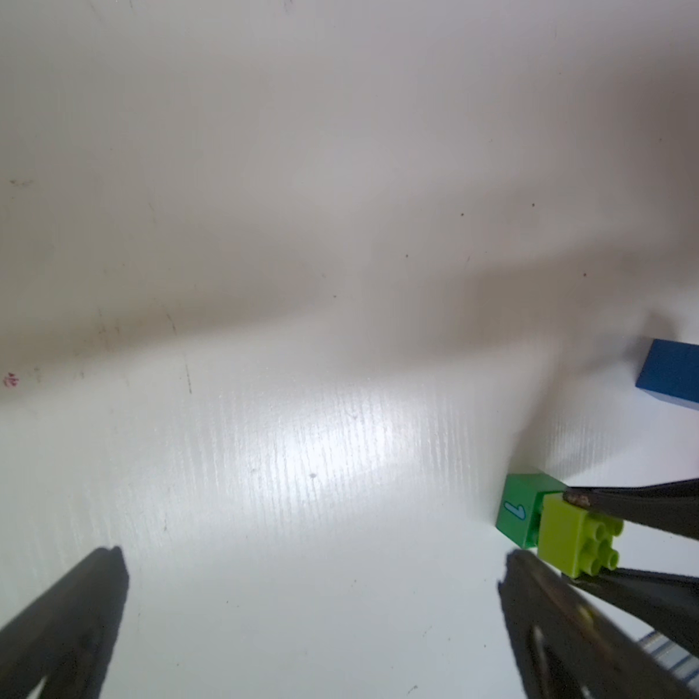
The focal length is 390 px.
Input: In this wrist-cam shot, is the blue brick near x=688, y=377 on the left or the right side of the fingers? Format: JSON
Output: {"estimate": "right"}
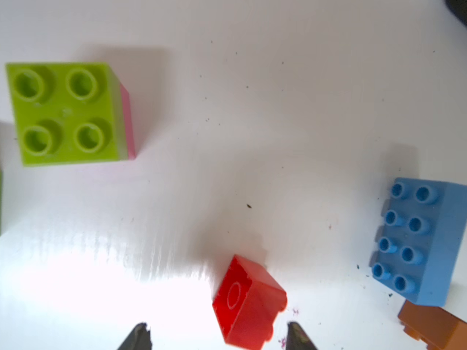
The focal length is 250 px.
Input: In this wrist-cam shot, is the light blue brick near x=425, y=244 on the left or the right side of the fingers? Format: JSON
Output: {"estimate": "right"}
